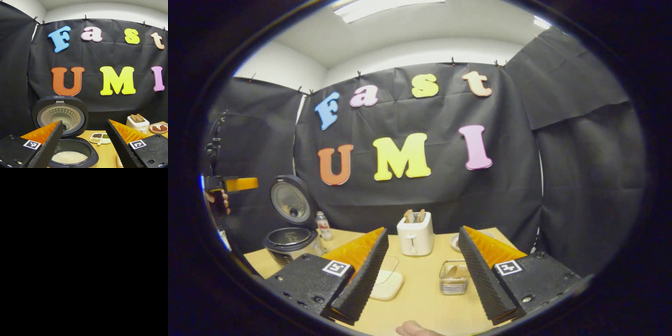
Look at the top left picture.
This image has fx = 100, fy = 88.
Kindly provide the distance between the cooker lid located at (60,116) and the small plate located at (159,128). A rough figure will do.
83 centimetres
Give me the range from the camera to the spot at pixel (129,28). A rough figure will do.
87 centimetres
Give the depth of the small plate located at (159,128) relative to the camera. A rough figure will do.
53 centimetres
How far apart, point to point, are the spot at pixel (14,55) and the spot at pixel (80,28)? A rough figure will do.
78 centimetres
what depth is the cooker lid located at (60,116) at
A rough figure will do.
34 centimetres
